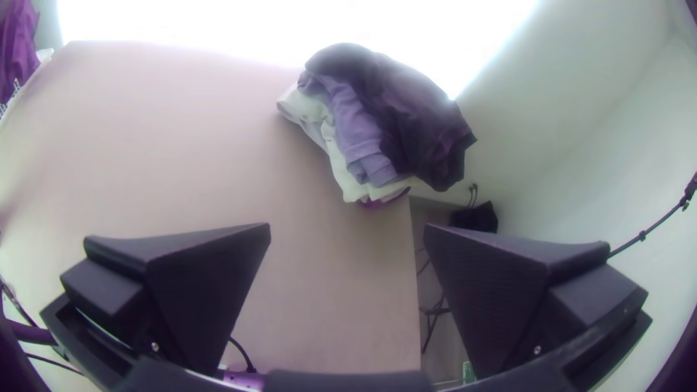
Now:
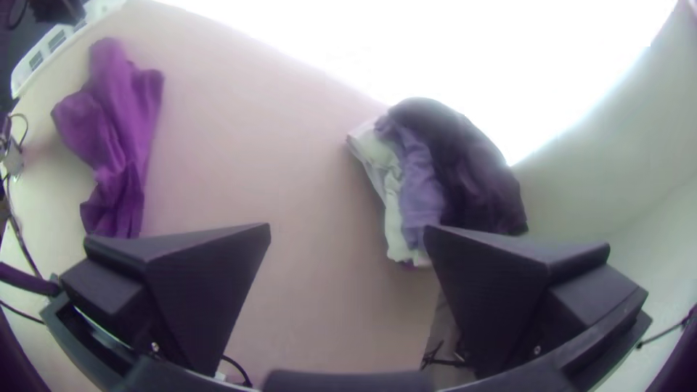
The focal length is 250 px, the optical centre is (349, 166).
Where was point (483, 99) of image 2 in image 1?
[406, 42]
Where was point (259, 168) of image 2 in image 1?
[203, 154]
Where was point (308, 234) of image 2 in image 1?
[263, 201]
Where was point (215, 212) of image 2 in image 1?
[173, 206]
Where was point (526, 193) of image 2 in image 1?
[475, 123]
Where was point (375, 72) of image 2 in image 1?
[296, 46]
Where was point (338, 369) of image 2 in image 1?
[334, 328]
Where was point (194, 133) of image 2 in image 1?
[138, 142]
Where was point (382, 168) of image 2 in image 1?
[316, 120]
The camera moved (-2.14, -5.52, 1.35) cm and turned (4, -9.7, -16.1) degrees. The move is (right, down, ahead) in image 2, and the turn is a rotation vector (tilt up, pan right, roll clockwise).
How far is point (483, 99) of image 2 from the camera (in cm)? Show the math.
Same point in image 1: (406, 42)
Lens distortion: too large to triangulate
Depth by eye: about 69.1 cm
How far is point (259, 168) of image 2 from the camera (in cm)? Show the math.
Same point in image 1: (203, 154)
Lens distortion: too large to triangulate
Depth by eye: about 39.9 cm
